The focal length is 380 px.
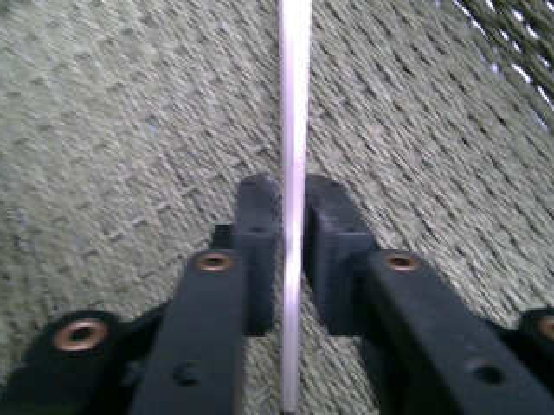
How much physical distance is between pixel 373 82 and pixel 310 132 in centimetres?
4.2

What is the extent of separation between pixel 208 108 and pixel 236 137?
2.2 cm

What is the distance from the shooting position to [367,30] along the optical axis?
201 mm

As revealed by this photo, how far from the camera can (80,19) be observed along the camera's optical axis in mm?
201

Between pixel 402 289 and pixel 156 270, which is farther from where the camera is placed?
pixel 156 270

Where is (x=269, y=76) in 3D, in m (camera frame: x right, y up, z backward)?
(-0.004, 0.068, -0.194)

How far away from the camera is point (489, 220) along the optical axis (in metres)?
0.18

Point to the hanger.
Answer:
[295, 85]

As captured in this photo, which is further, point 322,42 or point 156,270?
point 322,42

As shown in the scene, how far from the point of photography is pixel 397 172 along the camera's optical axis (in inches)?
7.20

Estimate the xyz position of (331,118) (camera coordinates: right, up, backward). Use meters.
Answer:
(0.027, 0.045, -0.189)

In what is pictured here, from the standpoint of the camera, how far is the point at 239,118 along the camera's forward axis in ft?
0.62

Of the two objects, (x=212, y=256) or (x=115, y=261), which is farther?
(x=115, y=261)

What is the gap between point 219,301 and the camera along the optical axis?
0.06 metres

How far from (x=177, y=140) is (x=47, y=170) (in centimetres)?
6.6

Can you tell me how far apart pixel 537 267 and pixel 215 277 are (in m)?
0.17

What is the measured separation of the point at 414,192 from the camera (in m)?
0.18

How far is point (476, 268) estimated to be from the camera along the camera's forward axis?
173 millimetres
